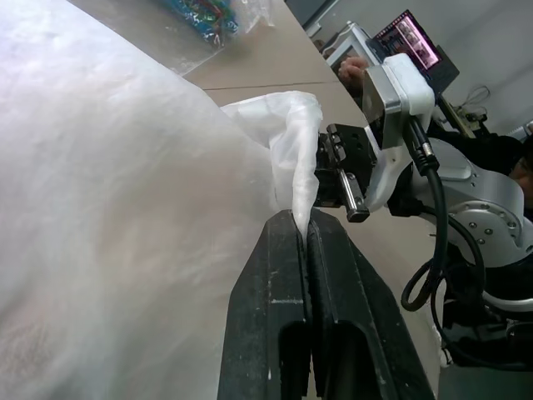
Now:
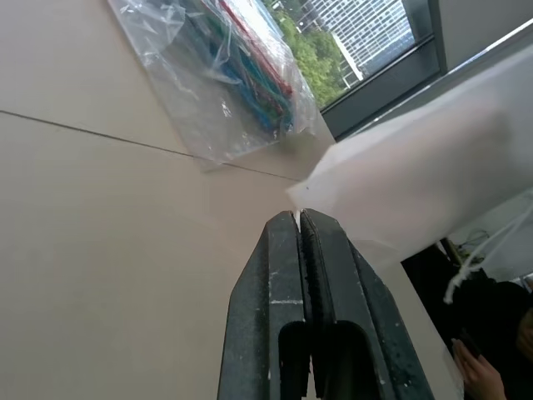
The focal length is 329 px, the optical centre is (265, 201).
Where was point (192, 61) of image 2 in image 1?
out of view
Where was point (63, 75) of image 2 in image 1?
out of view
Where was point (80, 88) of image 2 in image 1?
out of view
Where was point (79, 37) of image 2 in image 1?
out of view
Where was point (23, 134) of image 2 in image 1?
out of view
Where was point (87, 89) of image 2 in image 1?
out of view
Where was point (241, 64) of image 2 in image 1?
out of view
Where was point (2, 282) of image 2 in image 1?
out of view
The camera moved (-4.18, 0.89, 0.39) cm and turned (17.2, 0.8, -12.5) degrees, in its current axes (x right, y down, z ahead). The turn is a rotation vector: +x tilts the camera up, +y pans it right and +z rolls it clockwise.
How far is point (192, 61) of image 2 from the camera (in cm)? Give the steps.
Same point in image 1: out of view, so can't triangulate
Depth by eye: about 30.7 cm
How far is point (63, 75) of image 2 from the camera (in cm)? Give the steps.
Same point in image 1: out of view, so can't triangulate
Depth by eye: about 17.9 cm
